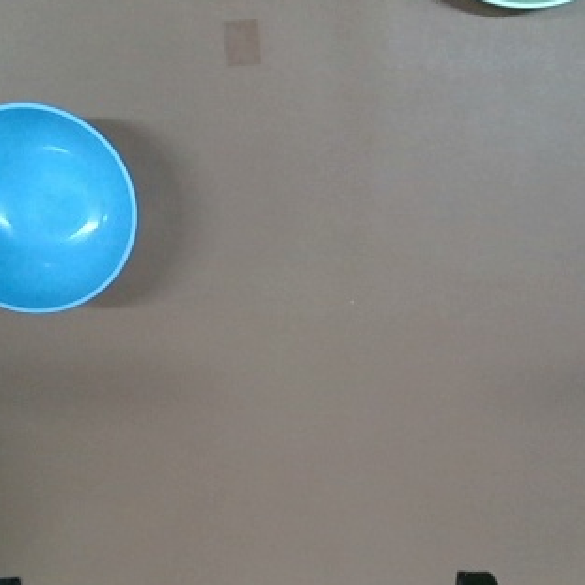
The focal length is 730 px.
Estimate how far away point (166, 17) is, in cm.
50.3
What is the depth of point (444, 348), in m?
0.568
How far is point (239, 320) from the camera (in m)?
0.554
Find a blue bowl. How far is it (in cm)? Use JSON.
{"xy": [31, 205], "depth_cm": 51.7}
